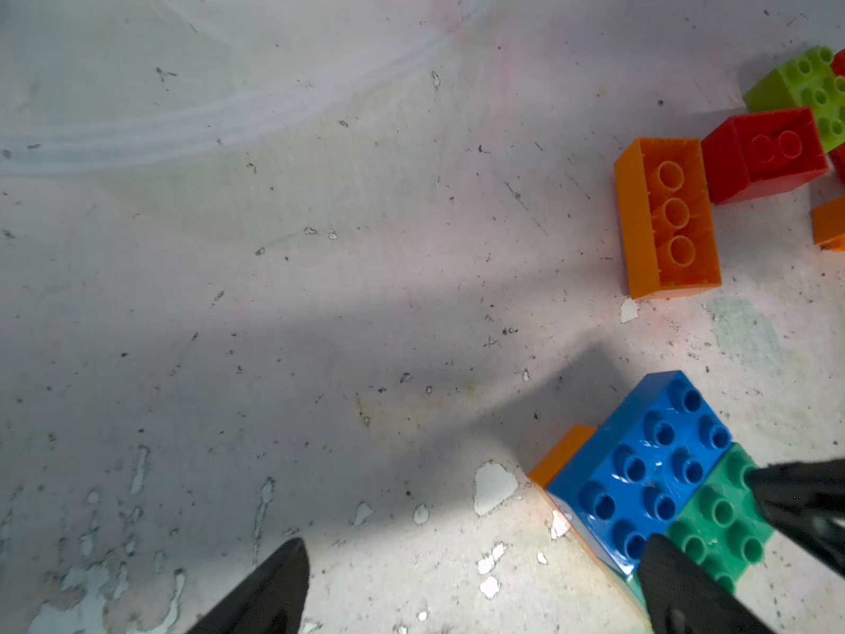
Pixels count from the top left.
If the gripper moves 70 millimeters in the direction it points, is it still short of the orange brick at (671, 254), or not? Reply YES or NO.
YES
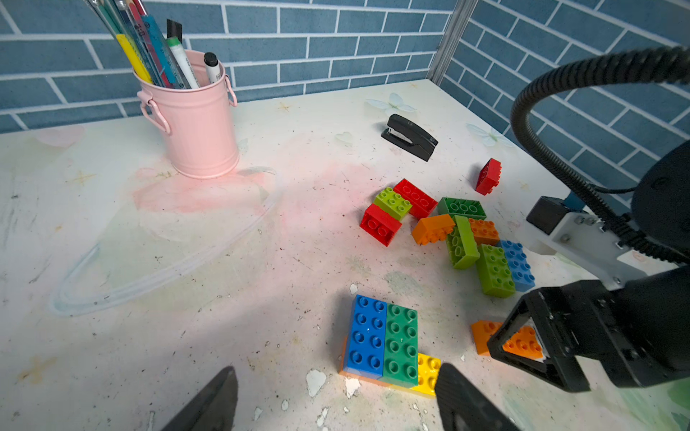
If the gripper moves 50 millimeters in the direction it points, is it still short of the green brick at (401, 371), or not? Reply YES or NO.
YES
